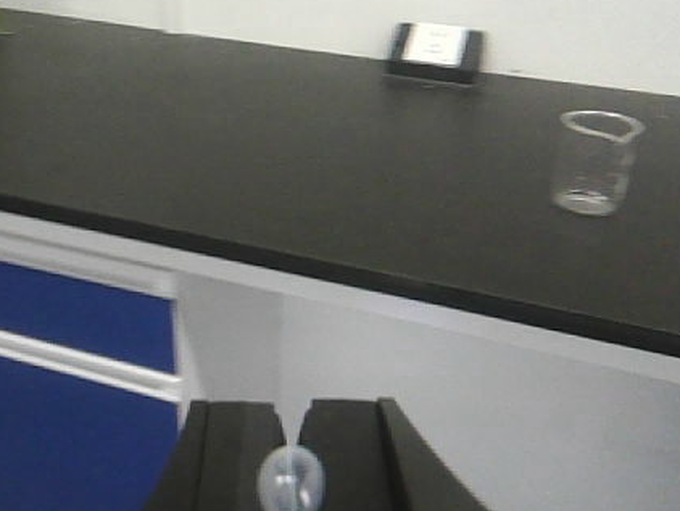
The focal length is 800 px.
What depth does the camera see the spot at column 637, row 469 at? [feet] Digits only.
4.0
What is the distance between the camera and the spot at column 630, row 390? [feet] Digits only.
3.8
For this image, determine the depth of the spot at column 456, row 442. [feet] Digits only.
4.3
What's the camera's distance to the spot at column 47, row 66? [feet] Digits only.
4.1
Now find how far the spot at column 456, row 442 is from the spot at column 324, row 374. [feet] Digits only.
0.8
